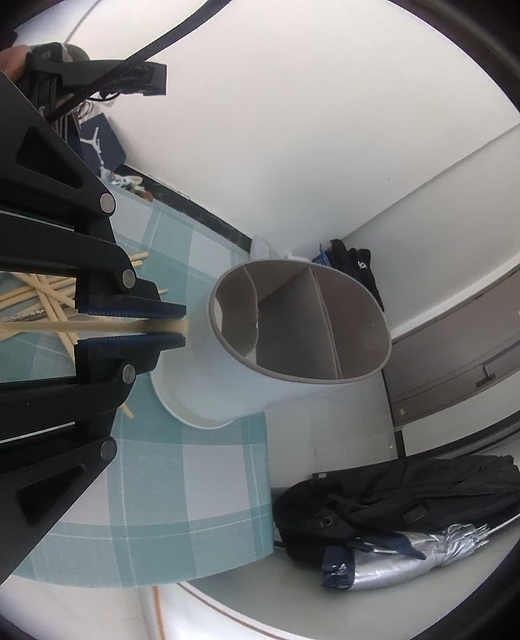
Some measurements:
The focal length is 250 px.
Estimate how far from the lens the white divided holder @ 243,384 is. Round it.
0.14 m.
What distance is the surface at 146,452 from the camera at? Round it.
That's 0.17 m.
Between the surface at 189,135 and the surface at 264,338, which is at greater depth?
The more distant is the surface at 189,135.
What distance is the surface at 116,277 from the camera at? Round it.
Estimated at 0.07 m.
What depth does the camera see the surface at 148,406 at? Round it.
The surface at 148,406 sits about 0.19 m away.
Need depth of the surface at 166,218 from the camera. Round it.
0.31 m from the camera.
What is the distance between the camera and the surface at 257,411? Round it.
0.18 m from the camera.
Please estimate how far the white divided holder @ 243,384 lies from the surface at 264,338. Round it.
Roughly 0.06 m in a straight line.
